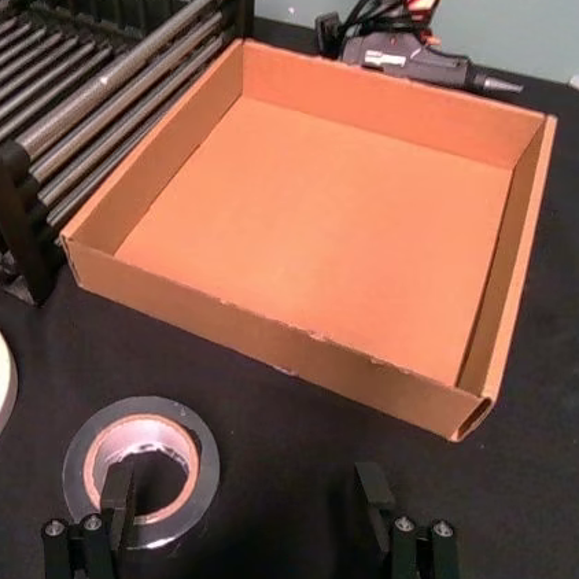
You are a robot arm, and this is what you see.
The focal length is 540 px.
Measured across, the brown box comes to 201 millimeters.
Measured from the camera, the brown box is 314 millimeters away.
